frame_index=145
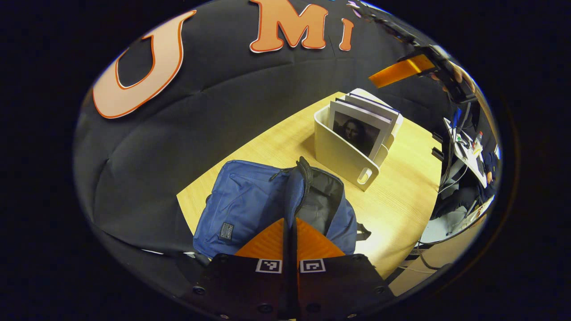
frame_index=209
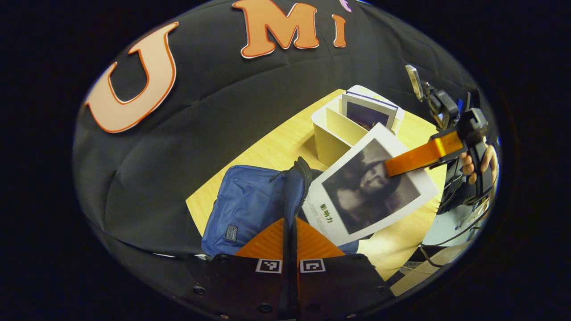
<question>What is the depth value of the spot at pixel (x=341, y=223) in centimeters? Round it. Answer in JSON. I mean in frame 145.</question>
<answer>{"value_cm": 28}</answer>
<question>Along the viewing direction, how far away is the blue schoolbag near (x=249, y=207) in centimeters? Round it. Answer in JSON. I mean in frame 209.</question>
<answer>{"value_cm": 32}</answer>
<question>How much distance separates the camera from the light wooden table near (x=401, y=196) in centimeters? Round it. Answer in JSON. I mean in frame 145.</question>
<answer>{"value_cm": 33}</answer>
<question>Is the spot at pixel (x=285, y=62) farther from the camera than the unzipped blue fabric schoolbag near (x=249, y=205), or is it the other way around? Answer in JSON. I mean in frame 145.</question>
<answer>{"value": "spot at pixel (x=285, y=62)"}</answer>
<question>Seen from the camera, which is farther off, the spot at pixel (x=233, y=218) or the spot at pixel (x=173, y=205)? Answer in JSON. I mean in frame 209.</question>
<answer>{"value": "spot at pixel (x=173, y=205)"}</answer>
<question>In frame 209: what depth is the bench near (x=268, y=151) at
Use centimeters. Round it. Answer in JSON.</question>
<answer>{"value_cm": 52}</answer>
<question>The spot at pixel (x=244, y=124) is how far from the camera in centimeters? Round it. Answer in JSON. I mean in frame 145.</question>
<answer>{"value_cm": 45}</answer>
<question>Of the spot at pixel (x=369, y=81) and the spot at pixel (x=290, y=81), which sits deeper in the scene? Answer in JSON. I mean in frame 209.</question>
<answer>{"value": "spot at pixel (x=369, y=81)"}</answer>
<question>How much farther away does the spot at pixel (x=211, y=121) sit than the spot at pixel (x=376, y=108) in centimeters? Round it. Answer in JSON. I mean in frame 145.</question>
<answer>{"value_cm": 6}</answer>
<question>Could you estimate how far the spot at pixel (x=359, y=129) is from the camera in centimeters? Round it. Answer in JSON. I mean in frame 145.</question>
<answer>{"value_cm": 30}</answer>
